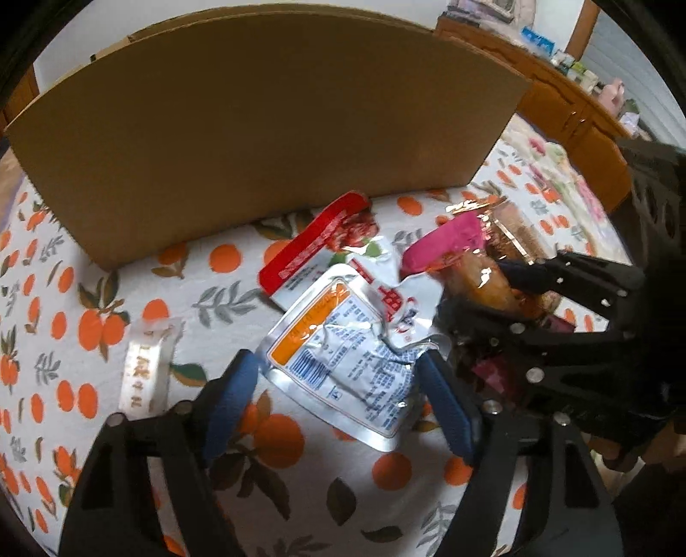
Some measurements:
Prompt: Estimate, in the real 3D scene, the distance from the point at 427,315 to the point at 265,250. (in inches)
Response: Roughly 3.9 inches in a straight line.

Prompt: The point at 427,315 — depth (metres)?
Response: It's roughly 0.137 metres from the lens.

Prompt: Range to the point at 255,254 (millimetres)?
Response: About 149 millimetres.

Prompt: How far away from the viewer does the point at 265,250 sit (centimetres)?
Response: The point at 265,250 sits about 15.1 centimetres away.

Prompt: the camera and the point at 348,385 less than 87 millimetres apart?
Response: nope

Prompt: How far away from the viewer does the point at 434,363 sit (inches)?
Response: About 4.0 inches.

